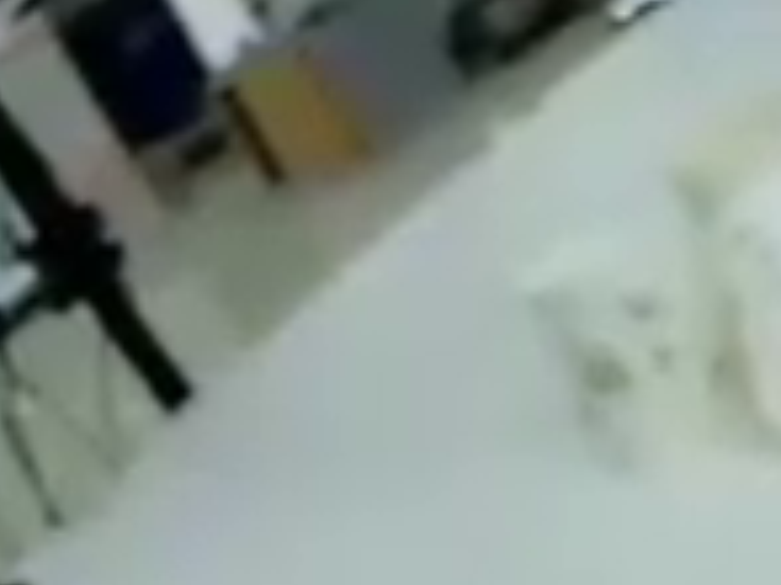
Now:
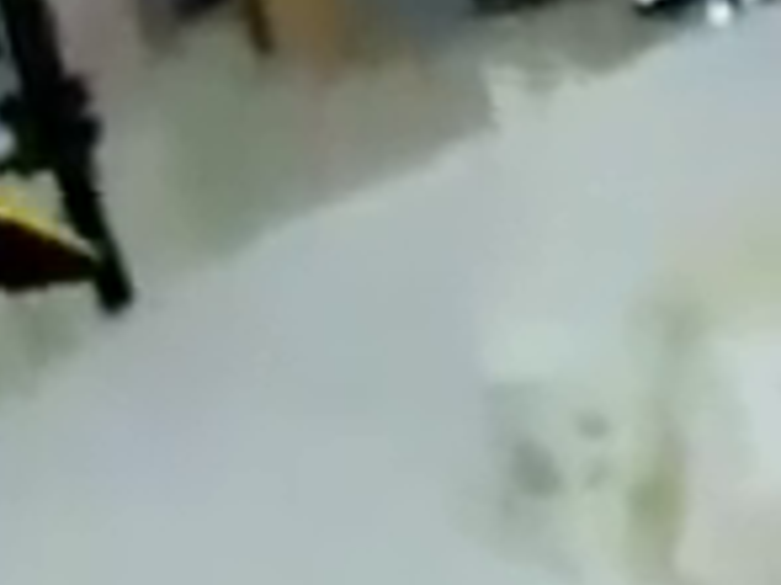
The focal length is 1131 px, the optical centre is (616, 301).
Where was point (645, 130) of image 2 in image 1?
[638, 96]
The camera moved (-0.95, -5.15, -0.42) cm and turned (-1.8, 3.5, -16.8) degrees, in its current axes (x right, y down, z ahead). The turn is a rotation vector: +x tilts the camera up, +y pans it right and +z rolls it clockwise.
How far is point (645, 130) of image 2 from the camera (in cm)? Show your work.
Match in image 1: (638, 96)
Lens distortion: small
Corrected for the turn = (638, 96) rotated by (1.8, -3.5, 16.8) degrees = (634, 65)
Disparity in y = 65 - 130 = -65 px
Pixels from centre = 65 - 301 = -236 px
Depth = (focal length * move down - pixels from centre * move ahead) / disparity = (1131 * (-5.15) - (-236) * (-0.42)) / (-65) = (-5824.65 - 99.12) / (-65) = -5923.77 / (-65) = 91.1 cm
